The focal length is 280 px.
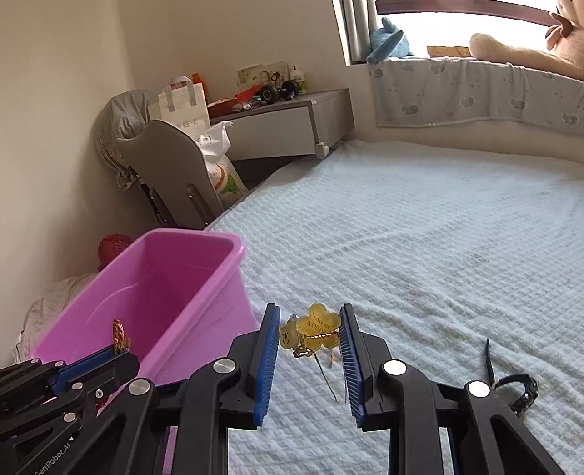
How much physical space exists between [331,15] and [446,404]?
55.88 inches

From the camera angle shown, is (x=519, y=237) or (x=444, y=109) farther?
(x=444, y=109)

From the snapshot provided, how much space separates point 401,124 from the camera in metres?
1.141

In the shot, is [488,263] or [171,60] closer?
[488,263]

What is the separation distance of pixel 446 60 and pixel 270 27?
86.1 cm

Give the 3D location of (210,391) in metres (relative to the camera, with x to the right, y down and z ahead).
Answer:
(-0.022, 0.041, 0.065)

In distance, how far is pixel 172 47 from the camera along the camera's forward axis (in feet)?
4.504

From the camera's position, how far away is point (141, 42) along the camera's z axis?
118.5 cm

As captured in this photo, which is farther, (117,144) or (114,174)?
(114,174)

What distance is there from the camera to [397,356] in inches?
14.58

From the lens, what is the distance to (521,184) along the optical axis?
677 mm

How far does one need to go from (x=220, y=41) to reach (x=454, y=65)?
1.235m

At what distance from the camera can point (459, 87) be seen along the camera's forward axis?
0.906 metres

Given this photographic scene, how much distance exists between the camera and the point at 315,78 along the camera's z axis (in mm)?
1205

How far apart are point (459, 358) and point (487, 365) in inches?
1.90

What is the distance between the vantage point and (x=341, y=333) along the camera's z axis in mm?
109

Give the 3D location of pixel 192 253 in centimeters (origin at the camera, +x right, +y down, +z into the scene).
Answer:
(-16.9, 2.6, 45.0)

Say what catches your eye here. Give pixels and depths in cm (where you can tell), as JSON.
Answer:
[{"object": "white quilted bedspread", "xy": [466, 249], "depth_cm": 51.3}, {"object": "gold necklace", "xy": [316, 330]}]
